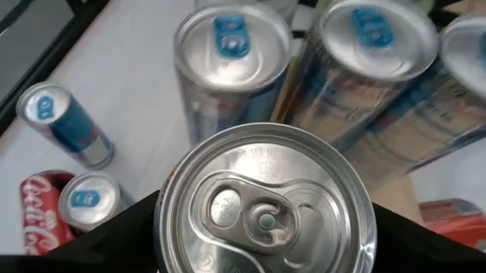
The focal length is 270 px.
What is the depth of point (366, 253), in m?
0.067
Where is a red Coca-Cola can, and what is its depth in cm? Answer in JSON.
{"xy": [46, 232], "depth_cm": 28.9}
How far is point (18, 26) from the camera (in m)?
1.452
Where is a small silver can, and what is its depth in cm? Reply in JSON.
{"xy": [93, 198], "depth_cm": 23.7}
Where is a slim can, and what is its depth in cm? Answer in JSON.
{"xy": [50, 110], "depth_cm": 27.1}
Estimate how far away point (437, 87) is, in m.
0.124
